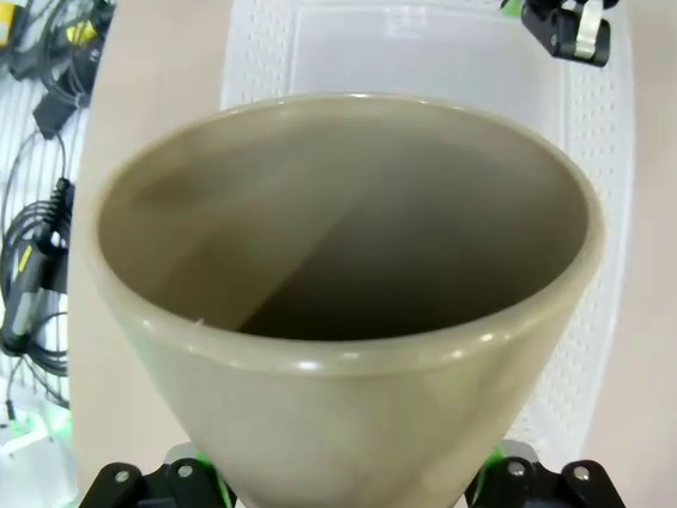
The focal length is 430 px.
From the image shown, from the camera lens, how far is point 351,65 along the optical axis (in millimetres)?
277

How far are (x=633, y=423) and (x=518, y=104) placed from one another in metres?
0.246

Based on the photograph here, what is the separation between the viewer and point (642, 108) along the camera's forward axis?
24.2 cm

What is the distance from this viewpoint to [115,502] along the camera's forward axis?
76 millimetres

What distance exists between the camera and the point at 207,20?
294 millimetres

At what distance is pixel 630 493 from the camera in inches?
10.00

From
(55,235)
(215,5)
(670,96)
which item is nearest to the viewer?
(670,96)

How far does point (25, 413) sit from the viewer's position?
19.44 inches

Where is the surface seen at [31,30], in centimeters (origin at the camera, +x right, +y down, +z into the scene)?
(-43.7, -32.4, 44.8)

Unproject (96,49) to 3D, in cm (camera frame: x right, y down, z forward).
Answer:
(-31.2, -26.6, 45.7)

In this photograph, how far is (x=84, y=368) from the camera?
1.080ft

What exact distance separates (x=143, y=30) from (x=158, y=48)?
0.029 meters

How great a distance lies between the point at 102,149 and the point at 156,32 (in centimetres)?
10.5

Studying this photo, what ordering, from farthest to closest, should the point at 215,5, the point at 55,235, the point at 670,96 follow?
the point at 55,235 > the point at 215,5 > the point at 670,96

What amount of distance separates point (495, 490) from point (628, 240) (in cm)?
24.3

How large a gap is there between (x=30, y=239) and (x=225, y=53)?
1.230 ft

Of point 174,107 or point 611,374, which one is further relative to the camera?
point 174,107

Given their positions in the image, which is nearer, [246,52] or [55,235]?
[246,52]

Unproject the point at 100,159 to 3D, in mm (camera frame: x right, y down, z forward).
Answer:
(-196, -79, 315)

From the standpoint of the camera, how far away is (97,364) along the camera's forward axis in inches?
12.83

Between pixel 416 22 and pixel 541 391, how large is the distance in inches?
10.52

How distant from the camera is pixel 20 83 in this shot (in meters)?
0.500

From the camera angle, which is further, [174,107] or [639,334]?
[174,107]
